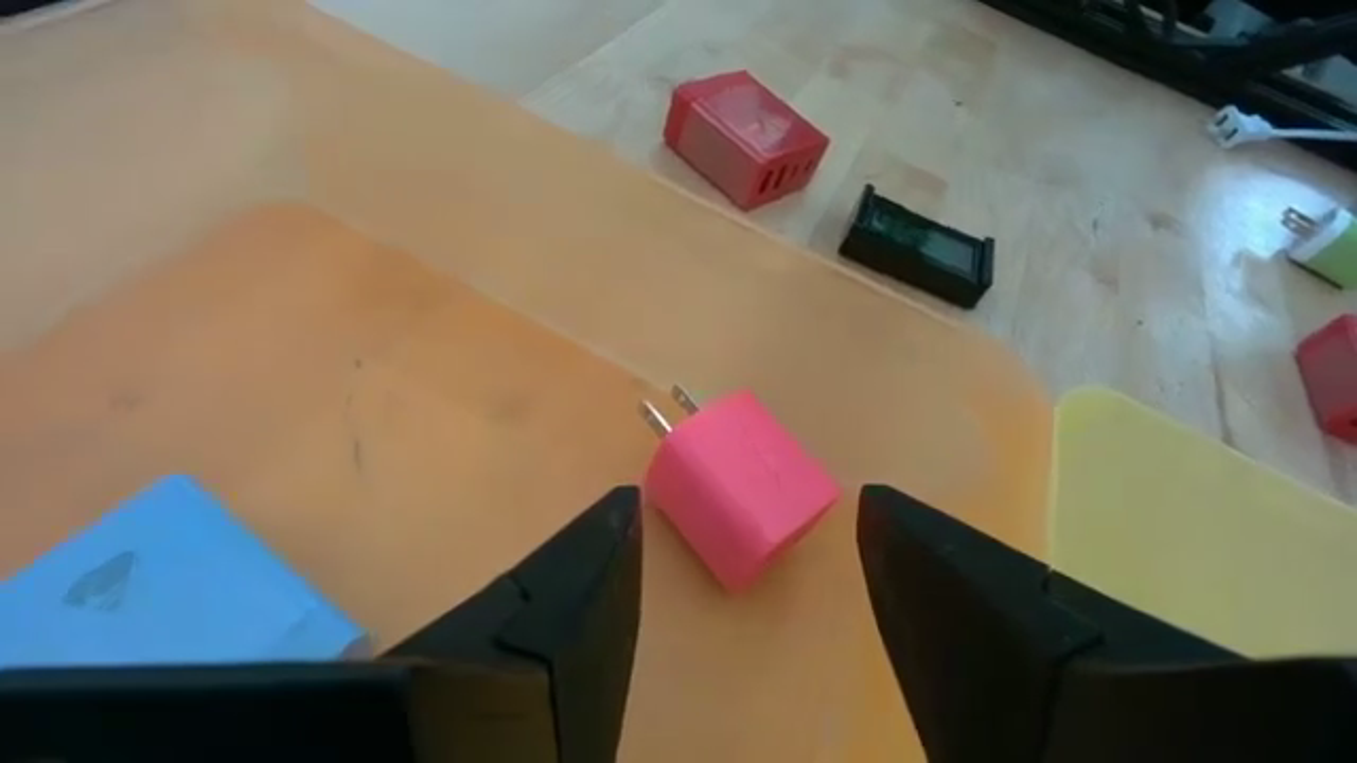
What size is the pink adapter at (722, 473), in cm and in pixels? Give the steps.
Real size ≈ 4.1 cm
Opposite edges: (675, 423), (790, 545)
Size in pixels = sqrt((790 - 675)^2 + (545 - 423)^2) = 168 px
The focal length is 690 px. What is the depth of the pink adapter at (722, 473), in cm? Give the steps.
Depth = focal length * real size / size in pixels = 690 * 4.1 / 168 = 16.8 cm
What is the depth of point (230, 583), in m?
0.133
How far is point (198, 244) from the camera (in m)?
0.215
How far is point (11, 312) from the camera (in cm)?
17.8
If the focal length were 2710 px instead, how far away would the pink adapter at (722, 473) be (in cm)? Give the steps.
Depth = focal length * real size / size in pixels = 2710 * 4.1 / 168 = 66.1 cm
